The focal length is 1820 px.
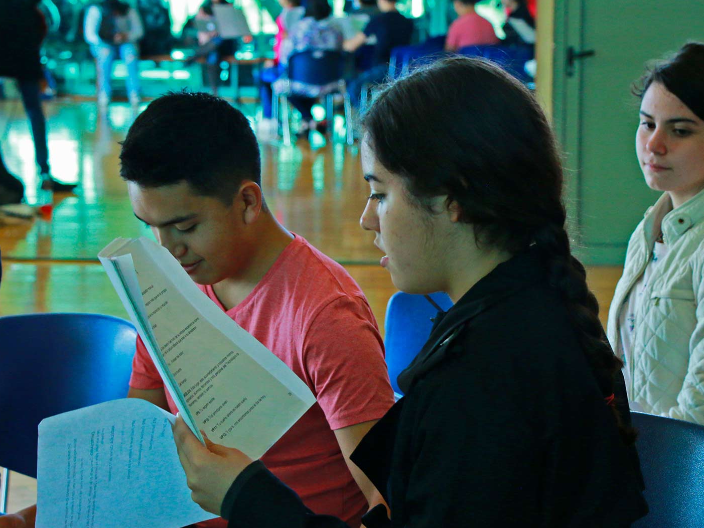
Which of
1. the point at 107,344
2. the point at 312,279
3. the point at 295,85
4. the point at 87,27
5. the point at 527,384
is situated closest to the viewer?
the point at 527,384

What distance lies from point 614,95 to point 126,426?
718cm

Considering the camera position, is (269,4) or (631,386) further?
(269,4)

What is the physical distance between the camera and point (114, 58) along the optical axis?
38.1 ft

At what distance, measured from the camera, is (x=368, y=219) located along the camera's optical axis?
1914 millimetres

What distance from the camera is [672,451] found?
8.24 ft

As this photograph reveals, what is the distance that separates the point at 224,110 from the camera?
278cm

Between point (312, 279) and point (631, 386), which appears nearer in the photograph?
point (312, 279)

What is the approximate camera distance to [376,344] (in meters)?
2.42

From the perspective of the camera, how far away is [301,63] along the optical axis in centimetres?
1371

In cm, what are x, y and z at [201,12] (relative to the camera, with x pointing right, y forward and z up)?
(-94, 1144, 158)

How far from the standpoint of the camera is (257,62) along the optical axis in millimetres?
12424

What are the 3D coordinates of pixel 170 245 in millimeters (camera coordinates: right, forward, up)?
(-265, 2654, 27)

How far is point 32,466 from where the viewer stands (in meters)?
3.62

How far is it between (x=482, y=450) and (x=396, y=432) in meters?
0.23

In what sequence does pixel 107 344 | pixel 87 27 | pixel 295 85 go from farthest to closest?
1. pixel 295 85
2. pixel 87 27
3. pixel 107 344

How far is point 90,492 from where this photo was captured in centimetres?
218

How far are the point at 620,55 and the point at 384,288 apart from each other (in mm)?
1689

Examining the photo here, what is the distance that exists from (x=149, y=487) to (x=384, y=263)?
0.47 meters

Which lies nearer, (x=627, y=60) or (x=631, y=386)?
(x=631, y=386)

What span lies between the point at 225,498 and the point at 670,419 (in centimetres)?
92

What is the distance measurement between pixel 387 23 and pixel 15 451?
8.87 m

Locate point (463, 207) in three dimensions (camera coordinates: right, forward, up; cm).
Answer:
(11, 173, 5)
